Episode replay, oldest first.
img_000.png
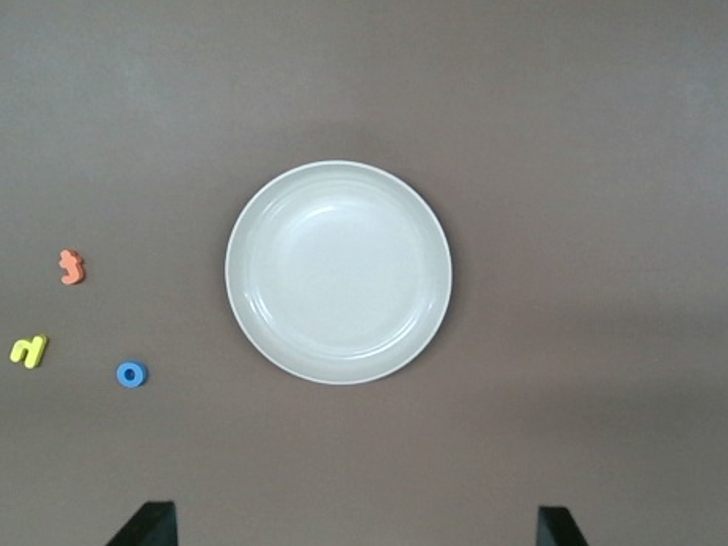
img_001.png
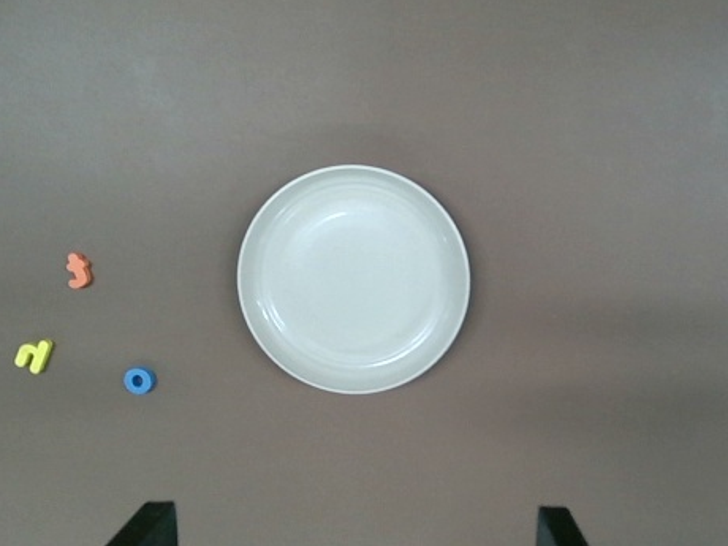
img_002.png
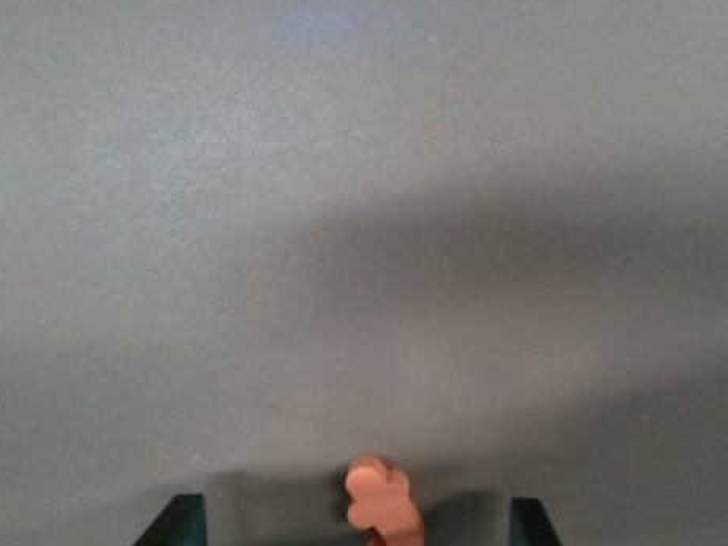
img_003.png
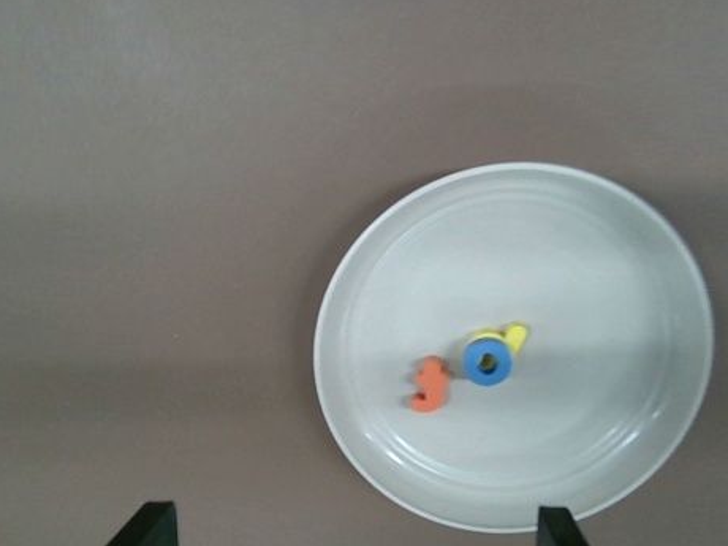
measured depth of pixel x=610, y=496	31.6 centimetres
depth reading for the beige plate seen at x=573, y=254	30.2 centimetres
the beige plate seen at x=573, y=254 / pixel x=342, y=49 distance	15.0 centimetres
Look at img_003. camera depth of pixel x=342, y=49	29.5 centimetres
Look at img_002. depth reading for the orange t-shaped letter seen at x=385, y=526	15.4 centimetres
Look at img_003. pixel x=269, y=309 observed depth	33.0 centimetres
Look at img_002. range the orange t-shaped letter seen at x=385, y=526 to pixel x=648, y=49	13.2 centimetres
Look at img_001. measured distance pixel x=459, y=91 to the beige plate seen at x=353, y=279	18.4 centimetres
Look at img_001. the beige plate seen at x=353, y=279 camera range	54.3 centimetres
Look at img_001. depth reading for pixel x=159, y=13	52.8 centimetres
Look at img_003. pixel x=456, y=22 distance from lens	28.8 centimetres
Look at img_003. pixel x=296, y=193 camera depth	31.4 centimetres
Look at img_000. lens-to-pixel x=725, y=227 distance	52.8 centimetres
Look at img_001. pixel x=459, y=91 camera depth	51.7 centimetres
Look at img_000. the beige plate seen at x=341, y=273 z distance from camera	55.7 centimetres
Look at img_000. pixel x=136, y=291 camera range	58.2 centimetres
